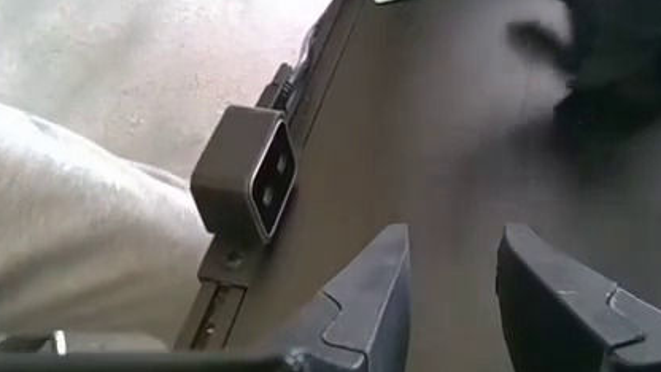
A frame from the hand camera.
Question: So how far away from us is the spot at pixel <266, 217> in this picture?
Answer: 23.7 cm

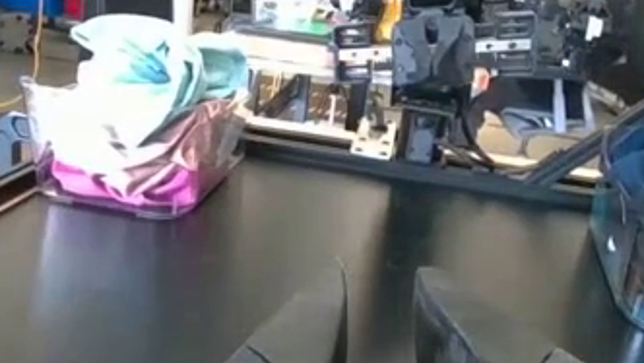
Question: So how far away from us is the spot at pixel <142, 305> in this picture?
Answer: 43.6 cm

